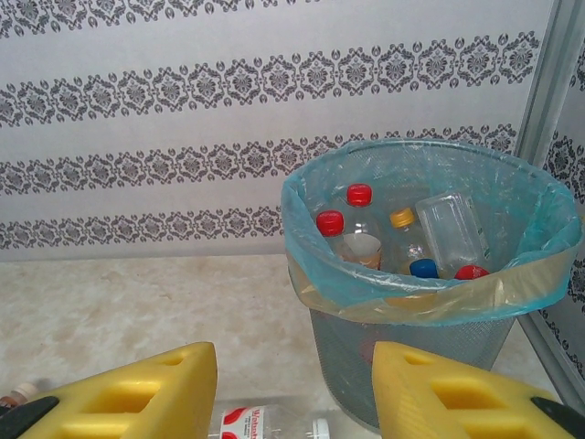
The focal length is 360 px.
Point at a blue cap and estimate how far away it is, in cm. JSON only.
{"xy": [423, 269], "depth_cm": 42.7}
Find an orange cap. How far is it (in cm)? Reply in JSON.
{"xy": [400, 219], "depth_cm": 47.5}
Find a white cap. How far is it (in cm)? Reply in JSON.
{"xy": [27, 389], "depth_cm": 50.9}
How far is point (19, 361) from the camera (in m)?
0.58
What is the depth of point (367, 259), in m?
0.45
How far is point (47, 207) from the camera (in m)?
0.73
